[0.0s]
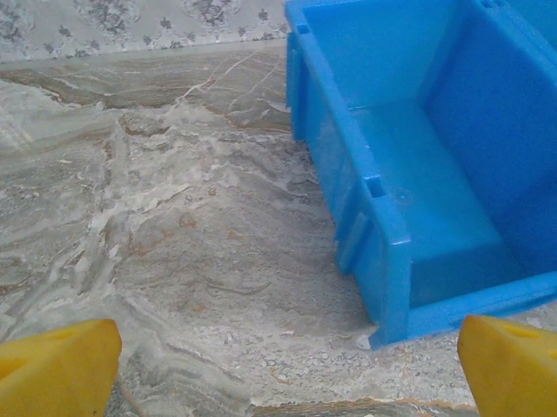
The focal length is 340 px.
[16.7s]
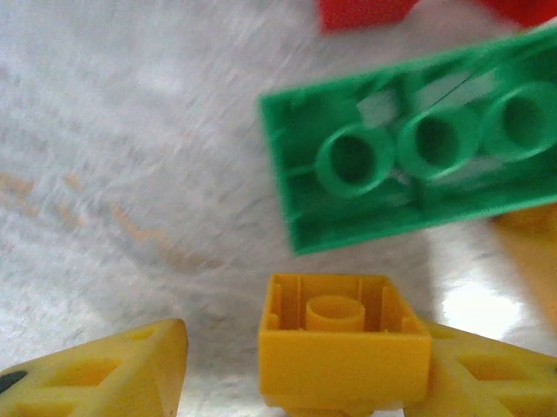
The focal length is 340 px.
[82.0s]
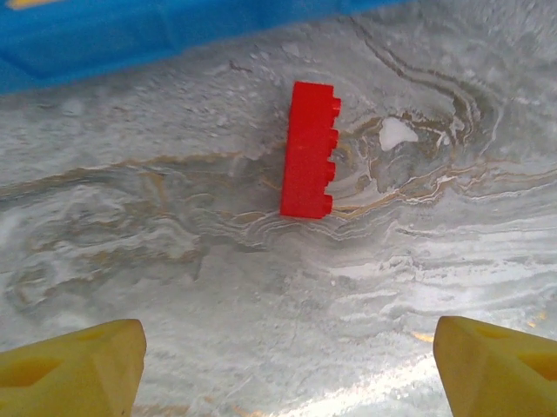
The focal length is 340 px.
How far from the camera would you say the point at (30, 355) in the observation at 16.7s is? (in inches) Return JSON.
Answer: {"value_in": 3.9}
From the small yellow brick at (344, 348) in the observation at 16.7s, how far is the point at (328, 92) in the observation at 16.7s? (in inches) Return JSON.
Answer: {"value_in": 1.9}
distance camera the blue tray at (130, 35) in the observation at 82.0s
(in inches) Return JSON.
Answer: {"value_in": 5.6}
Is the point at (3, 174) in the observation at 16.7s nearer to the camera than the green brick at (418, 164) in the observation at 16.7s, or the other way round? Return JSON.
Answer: {"value": "green brick at (418, 164) in the observation at 16.7s"}
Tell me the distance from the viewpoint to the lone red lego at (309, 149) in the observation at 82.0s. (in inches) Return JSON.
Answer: {"value_in": 6.2}
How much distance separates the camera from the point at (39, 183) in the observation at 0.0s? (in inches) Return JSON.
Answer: {"value_in": 12.0}
